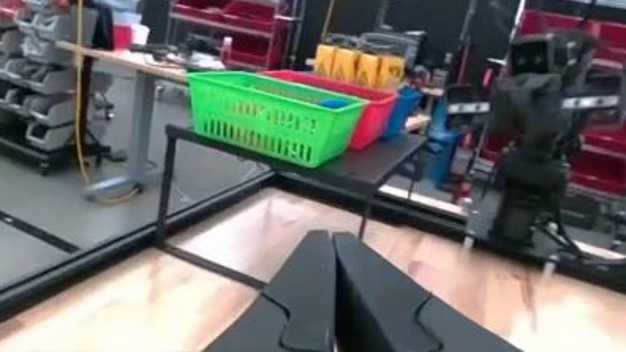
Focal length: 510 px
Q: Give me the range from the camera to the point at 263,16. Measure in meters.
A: 4.92
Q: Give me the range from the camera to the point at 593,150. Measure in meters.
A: 3.74
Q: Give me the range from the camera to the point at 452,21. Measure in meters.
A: 4.77
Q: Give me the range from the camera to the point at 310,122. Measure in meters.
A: 0.44
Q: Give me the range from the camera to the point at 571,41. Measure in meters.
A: 0.61
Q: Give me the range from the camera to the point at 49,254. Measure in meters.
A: 2.01
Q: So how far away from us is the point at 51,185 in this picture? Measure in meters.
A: 2.70
